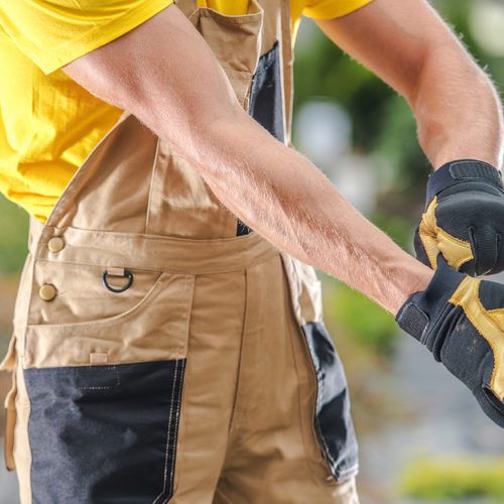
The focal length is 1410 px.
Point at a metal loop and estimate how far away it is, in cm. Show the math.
Location: (118, 288)
Edge pixels: (103, 282), (132, 281)
Span in the image = sqrt((132 - 103)**2 + (282 - 281)**2) = 29 px
True span ~ 4.0 cm
Depth = focal length * true span / span in the image = 1410 * 4.0 / 29 = 194.5 cm
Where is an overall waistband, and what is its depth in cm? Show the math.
Location: (149, 250)
Edge pixels: (28, 244), (278, 254)
Span in the image = sqrt((278 - 28)**2 + (254 - 244)**2) = 250 px
True span ~ 34.1 cm
Depth = focal length * true span / span in the image = 1410 * 34.1 / 250 = 192.3 cm
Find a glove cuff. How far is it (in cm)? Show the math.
Location: (428, 302)
Edge pixels: (409, 334), (451, 268)
Span in the image = sqrt((451 - 409)**2 + (334 - 268)**2) = 78 px
True span ~ 8.8 cm
Depth = focal length * true span / span in the image = 1410 * 8.8 / 78 = 159.1 cm
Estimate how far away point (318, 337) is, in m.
2.062
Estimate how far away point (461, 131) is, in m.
1.979
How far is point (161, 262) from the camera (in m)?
1.908
